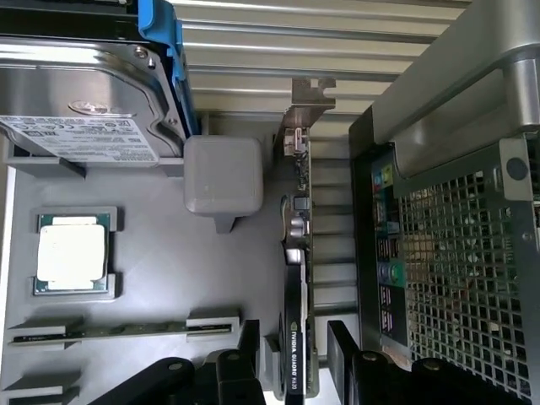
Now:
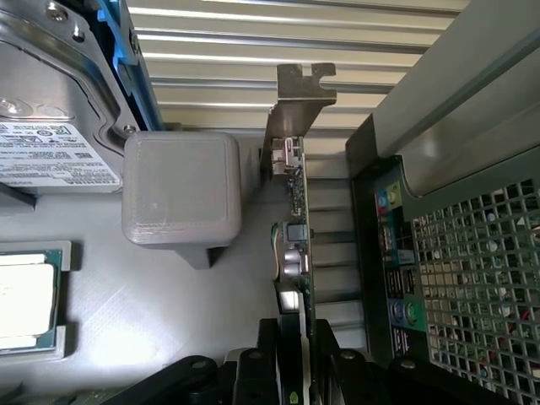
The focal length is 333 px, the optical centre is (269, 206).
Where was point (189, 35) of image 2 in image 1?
[212, 24]
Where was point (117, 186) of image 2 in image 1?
[154, 162]
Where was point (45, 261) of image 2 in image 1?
[96, 223]
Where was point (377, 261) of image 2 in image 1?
[370, 231]
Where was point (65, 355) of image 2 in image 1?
[115, 296]
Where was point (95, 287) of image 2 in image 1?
[136, 244]
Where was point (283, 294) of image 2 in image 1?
[288, 251]
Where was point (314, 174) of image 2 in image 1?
[318, 154]
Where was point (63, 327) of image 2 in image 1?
[113, 275]
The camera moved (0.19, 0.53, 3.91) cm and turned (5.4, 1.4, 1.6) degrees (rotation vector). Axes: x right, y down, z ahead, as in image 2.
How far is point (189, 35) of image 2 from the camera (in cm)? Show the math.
Match in image 1: (212, 24)
Lens distortion: small
With the camera's turn undone = (212, 24) rotated by (-5.4, -1.4, -1.6) degrees = (202, 64)
Parallax in y = 64 - 35 = 29 px
Pixels from centre = 64 - 206 = -142 px
Depth = (focal length * move down - pixels from centre * move ahead) / parallax = (333 * 0.53 - (-142) * 3.91) / 29 = (176.49 - (-555.22)) / 29 = 731.71 / 29 = 25.2 cm
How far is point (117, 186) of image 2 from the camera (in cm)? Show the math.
Match in image 1: (154, 162)
Lens distortion: small
With the camera's turn undone = (154, 162) rotated by (-5.4, -1.4, -1.6) degrees = (145, 197)
Parallax in x = 145 - 117 = 28 px
Pixels from centre = 145 - 269 = -124 px
Depth = (focal length * move right - pixels from centre * move ahead) / parallax = (333 * 0.19 - (-124) * 3.91) / 28 = (63.27 - (-484.84)) / 28 = 548.11 / 28 = 19.6 cm
